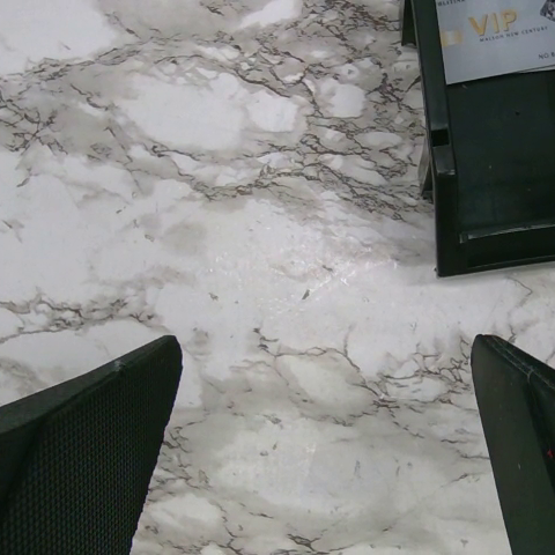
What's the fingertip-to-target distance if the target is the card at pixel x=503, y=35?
I'd put it at 231 mm.
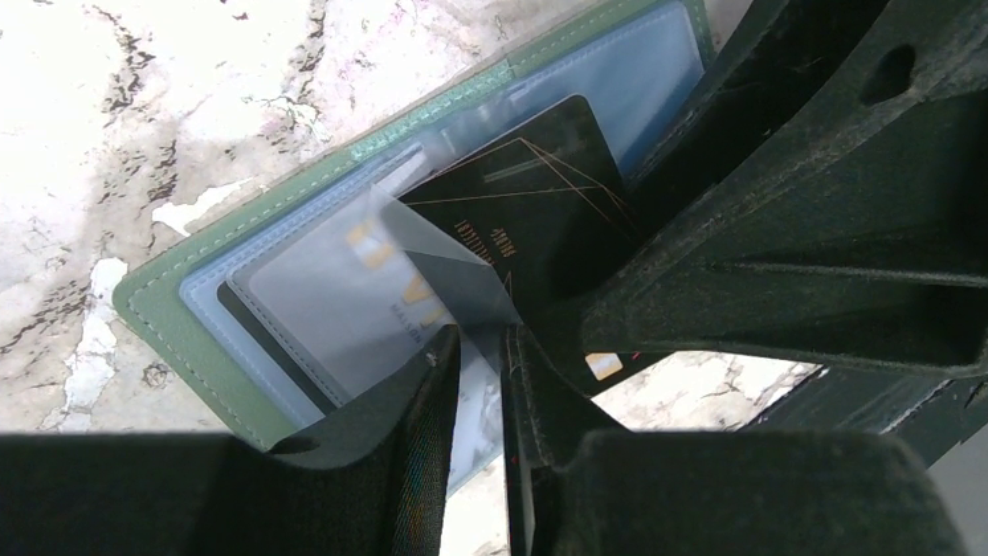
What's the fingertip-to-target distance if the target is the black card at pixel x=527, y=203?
I'd put it at 36 mm.
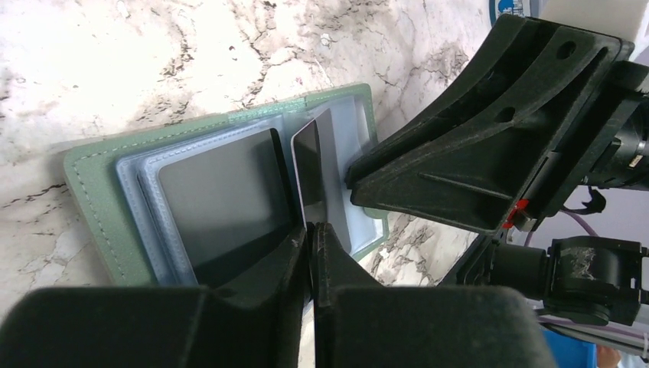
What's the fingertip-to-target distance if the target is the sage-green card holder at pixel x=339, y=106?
I'd put it at 71 mm.
